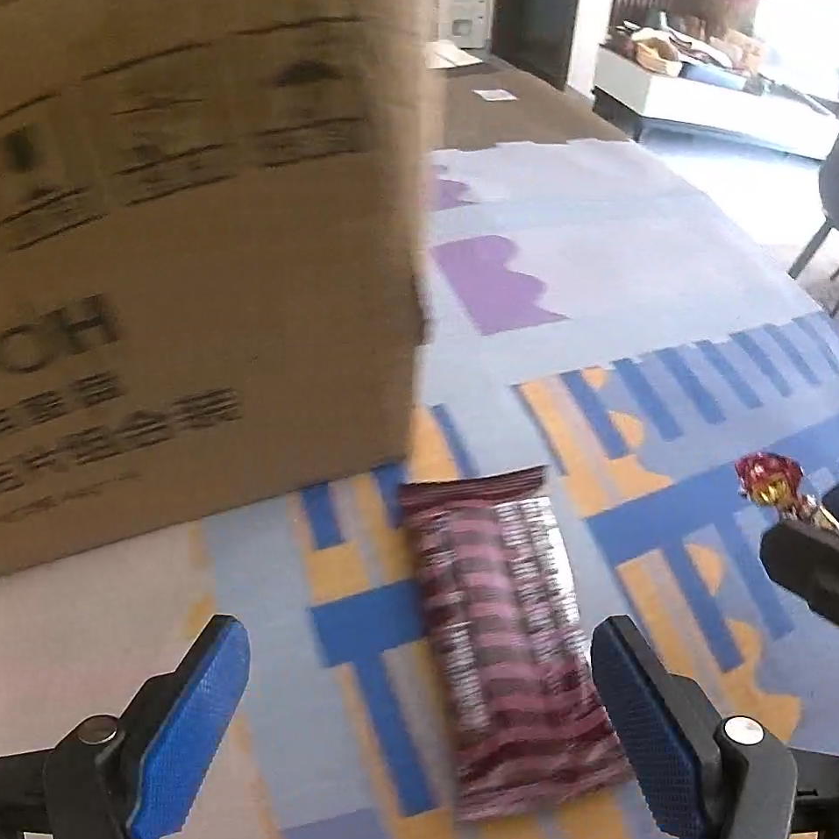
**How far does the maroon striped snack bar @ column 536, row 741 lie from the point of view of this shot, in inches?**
4.8 in.

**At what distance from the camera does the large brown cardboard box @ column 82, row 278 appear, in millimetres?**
72 mm.

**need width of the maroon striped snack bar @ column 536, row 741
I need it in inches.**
1.5 in.

